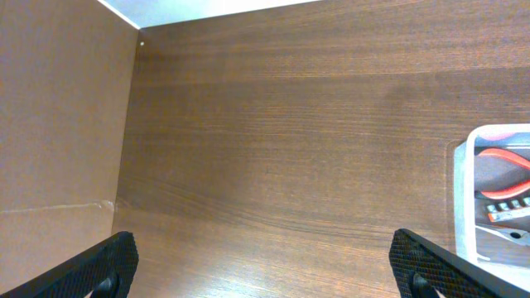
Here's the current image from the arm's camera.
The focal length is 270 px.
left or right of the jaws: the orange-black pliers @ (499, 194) right
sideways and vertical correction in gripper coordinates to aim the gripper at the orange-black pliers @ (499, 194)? right: 32cm, down: 14cm
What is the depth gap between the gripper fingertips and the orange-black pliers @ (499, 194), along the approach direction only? 23cm
